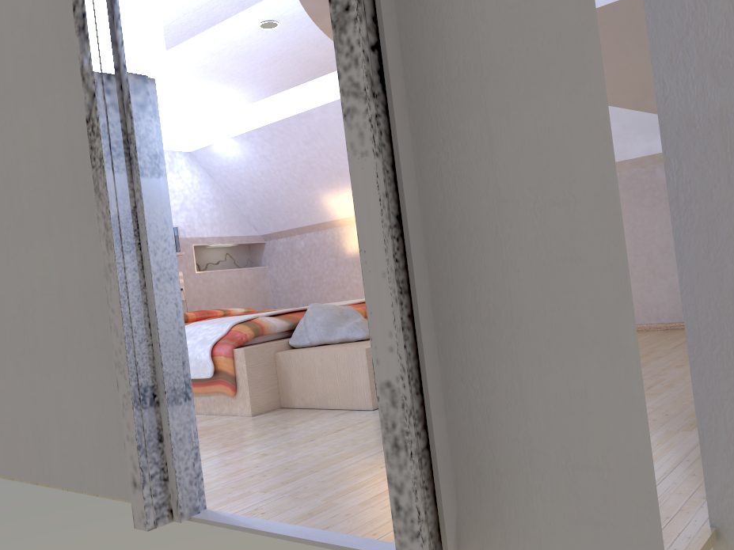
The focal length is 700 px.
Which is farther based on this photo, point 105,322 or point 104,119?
point 105,322

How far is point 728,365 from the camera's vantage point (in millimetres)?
1493

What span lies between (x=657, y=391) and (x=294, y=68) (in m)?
3.76

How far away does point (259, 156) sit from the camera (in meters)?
6.92

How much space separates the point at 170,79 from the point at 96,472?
3763 mm

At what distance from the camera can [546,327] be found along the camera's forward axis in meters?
1.36

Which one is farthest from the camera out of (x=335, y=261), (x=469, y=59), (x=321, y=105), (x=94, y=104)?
(x=335, y=261)

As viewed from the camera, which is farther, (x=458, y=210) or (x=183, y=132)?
(x=183, y=132)

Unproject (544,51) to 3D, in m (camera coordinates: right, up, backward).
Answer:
(0.33, 0.42, -1.33)

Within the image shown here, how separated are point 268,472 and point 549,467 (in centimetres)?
132

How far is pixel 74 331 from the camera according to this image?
249cm

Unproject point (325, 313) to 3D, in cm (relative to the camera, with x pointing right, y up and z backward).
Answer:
(-24, -22, -405)

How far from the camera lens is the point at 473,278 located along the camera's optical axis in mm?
1459

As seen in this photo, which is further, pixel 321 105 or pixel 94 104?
pixel 321 105

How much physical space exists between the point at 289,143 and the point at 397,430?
551 cm

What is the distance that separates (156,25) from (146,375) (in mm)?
1220

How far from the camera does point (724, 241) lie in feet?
4.86

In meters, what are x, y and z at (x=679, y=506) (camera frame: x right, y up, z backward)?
(0.74, -0.55, -1.68)

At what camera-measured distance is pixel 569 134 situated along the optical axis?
1.31 meters

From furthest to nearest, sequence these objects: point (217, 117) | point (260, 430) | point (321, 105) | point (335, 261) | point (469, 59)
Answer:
point (335, 261), point (217, 117), point (321, 105), point (260, 430), point (469, 59)

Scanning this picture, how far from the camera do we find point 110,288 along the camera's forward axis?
2003 mm

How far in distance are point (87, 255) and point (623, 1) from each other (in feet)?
12.2

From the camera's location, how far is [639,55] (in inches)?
185
